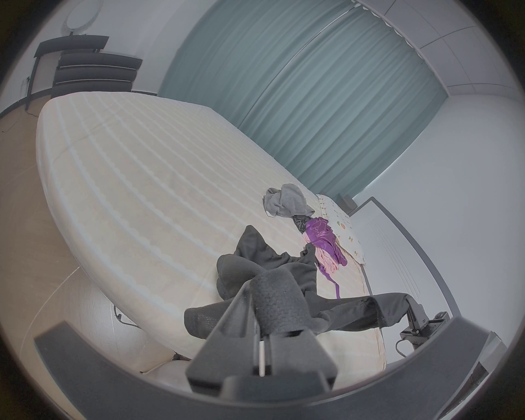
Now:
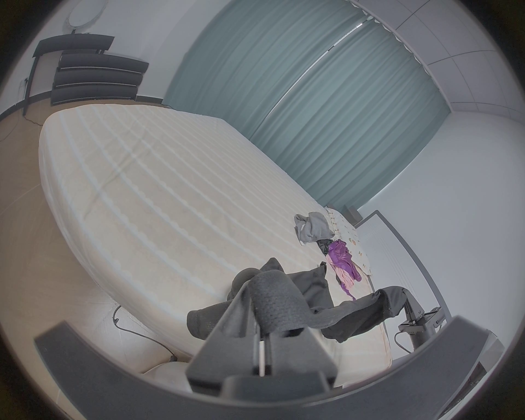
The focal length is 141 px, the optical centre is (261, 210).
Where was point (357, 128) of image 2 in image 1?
[348, 112]
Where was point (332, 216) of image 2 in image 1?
[321, 201]
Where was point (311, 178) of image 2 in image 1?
[301, 165]
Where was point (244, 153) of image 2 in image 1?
[223, 133]
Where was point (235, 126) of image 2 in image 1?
[224, 115]
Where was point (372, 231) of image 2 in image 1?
[367, 218]
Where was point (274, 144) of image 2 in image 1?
[263, 131]
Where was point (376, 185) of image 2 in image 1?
[372, 172]
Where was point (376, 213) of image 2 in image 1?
[371, 200]
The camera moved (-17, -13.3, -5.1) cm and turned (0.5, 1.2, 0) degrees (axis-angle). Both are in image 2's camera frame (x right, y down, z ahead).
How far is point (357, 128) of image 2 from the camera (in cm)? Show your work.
Same point in image 1: (348, 112)
Lens distortion: too large to triangulate
Depth by eye ≈ 128.7 cm
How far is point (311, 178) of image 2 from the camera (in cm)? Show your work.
Same point in image 1: (301, 165)
Lens distortion: small
Corrected for the turn = (301, 165) rotated by (-0.5, -1.2, 0) degrees = (298, 167)
Disparity in x = 298 − 311 = -13 px
Pixels from centre = 298 − 261 = 37 px
Depth = (focal length × move right − pixels from centre × move ahead) / disparity = (141 × (-17) − 37 × (-5.1)) / (-13) = (-2397 − (-188.7)) / (-13) = -2208.3 / (-13) = 169.9 cm
